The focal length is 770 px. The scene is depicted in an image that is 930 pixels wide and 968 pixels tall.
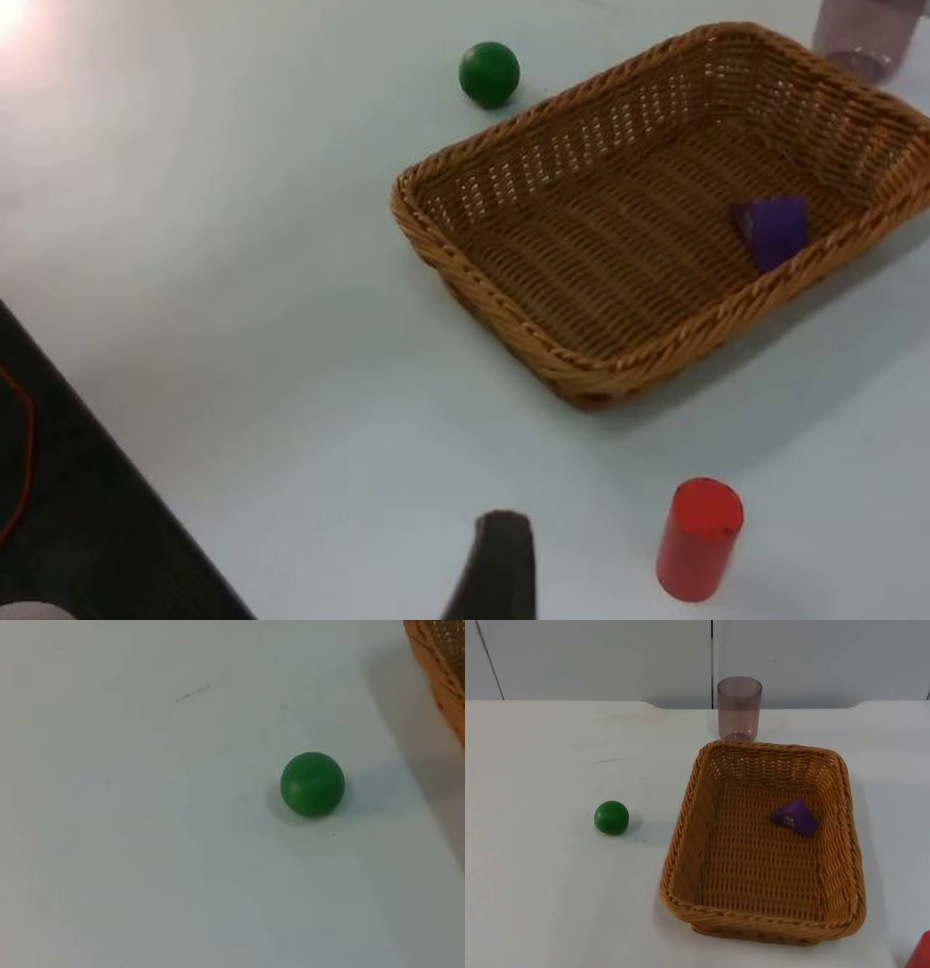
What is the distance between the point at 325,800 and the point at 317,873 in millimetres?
50

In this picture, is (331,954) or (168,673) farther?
(168,673)

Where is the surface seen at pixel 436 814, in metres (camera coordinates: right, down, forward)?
(0.142, 0.014, 0.531)

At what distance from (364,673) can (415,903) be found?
0.793 ft

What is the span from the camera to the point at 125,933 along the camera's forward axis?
47.9 cm

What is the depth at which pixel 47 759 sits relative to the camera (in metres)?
0.597

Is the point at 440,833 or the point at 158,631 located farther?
the point at 158,631

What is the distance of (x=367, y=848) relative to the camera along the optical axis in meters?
0.513

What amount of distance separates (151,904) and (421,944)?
6.72 inches

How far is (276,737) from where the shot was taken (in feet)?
1.965

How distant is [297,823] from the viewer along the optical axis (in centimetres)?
53.4

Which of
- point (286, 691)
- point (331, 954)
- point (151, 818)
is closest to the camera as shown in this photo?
point (331, 954)

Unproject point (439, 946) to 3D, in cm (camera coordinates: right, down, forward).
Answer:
(12.4, 9.2, 45.6)

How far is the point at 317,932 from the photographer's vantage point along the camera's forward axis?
469mm

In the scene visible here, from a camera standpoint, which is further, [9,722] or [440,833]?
[9,722]

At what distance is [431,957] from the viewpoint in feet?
1.478

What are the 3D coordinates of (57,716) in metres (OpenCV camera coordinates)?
(-0.137, -0.061, 0.633)

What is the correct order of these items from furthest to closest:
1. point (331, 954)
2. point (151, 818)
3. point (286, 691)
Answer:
point (286, 691) > point (151, 818) > point (331, 954)

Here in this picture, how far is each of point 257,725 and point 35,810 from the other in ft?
0.582

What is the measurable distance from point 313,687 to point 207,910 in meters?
0.238

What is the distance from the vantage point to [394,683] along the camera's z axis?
0.639 m

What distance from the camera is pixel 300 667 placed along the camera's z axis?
2.170ft

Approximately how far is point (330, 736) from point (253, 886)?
157 mm
